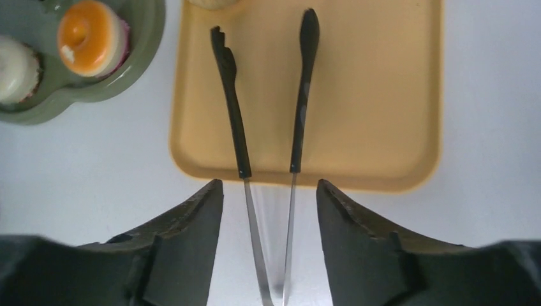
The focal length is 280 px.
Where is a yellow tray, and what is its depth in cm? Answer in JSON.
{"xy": [382, 96], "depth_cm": 22.0}
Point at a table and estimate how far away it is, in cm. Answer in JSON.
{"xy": [497, 96], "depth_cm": 20.3}
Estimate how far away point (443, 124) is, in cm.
20.8
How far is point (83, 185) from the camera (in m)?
0.279
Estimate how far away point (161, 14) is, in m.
0.271
